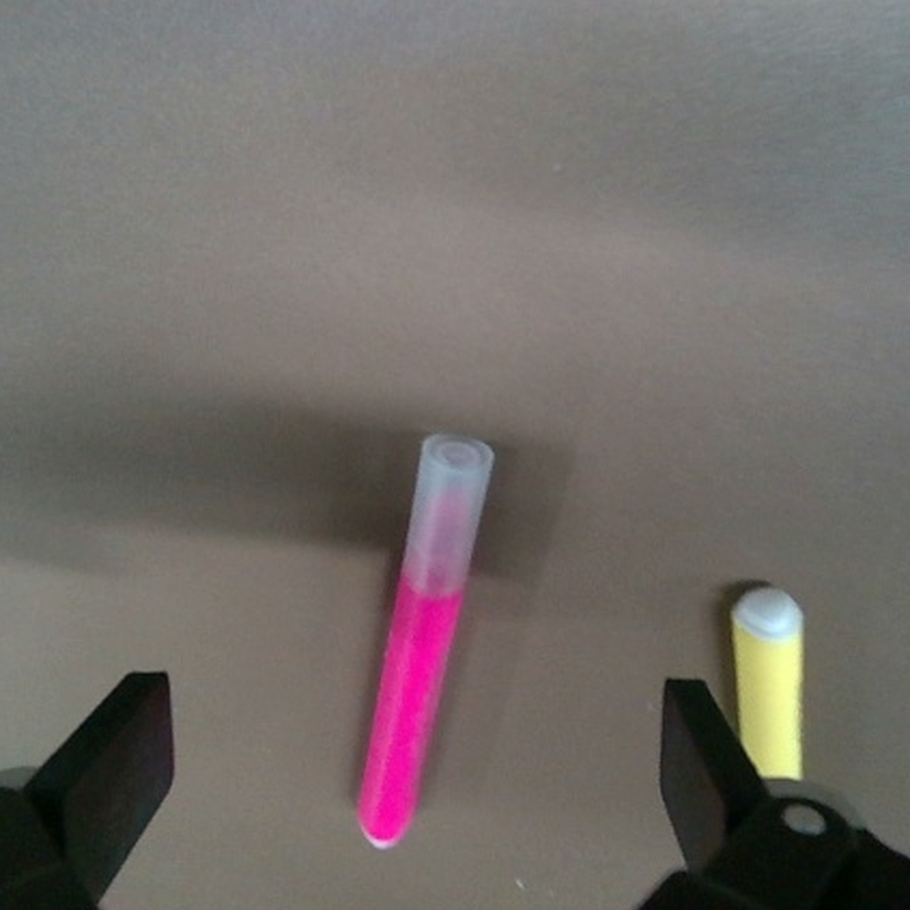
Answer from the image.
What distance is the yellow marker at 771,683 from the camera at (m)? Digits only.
0.209
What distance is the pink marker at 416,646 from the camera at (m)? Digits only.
0.206
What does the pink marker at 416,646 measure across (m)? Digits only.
0.016
